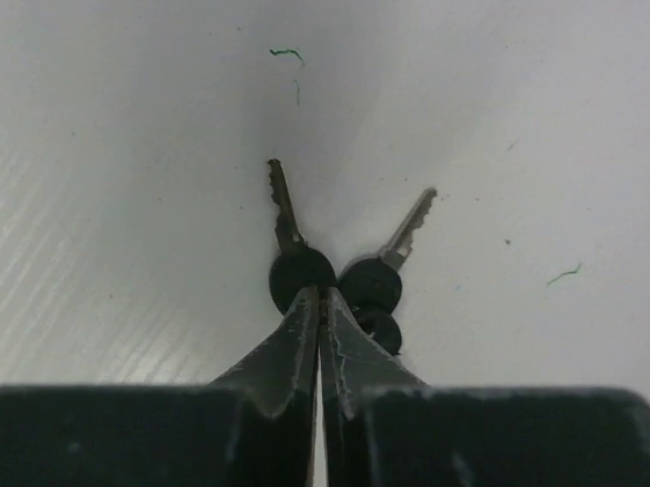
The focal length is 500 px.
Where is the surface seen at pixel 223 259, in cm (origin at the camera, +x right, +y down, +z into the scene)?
(-3.3, 0.5, 16.3)

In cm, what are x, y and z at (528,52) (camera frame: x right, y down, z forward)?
(7.1, -6.7, 17.3)

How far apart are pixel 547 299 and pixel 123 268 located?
15.9cm

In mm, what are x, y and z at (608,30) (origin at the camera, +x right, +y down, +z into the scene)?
(102, -77, 179)

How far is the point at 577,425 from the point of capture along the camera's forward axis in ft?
0.108

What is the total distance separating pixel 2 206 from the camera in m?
0.143

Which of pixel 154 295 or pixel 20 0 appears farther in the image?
pixel 154 295

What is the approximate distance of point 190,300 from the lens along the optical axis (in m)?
0.164

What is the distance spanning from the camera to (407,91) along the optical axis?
0.166m

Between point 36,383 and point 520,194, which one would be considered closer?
point 36,383

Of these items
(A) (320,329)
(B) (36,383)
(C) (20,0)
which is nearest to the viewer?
(A) (320,329)

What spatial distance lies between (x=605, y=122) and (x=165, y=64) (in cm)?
15.8

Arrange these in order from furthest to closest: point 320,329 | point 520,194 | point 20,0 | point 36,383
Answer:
1. point 520,194
2. point 36,383
3. point 20,0
4. point 320,329

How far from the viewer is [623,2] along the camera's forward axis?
0.178m

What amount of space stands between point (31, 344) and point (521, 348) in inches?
6.98

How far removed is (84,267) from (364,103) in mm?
102

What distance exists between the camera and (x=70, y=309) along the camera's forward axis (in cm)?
15.5

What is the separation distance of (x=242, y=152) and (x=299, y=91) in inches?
1.02

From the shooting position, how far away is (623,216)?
200mm

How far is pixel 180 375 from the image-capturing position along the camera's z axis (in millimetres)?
169

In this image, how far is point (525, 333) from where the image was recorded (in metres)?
0.201

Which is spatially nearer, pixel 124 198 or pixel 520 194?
pixel 124 198

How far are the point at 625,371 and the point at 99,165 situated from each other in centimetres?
22.6
